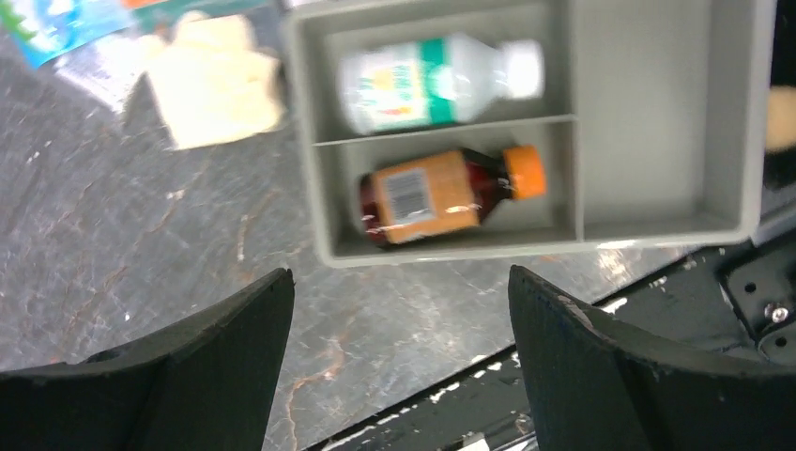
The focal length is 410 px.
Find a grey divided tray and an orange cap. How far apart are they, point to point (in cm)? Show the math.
Grey divided tray: at (642, 126), depth ≈ 23.4 cm
Orange cap: at (523, 162), depth ≈ 21.2 cm
Difference across the image ≈ 8.0 cm
Depth difference = 23.4 - 21.2 = 2.2 cm
Total distance = √(difference across the image² + depth difference²) = √(8.0² + 2.2²) = 8.3 cm
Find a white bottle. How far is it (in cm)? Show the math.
Pixel: (421, 84)
Opposite edges: (340, 100), (543, 62)
Apparent size = √((543 - 340)² + (100 - 62)²) = 207 px
Actual size ≈ 10.3 cm
Depth = focal length × actual size / apparent size = 410 × 10.3 / 207 = 20.4 cm
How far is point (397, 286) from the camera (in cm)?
27.4
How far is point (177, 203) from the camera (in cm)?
28.2
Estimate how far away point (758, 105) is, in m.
0.199
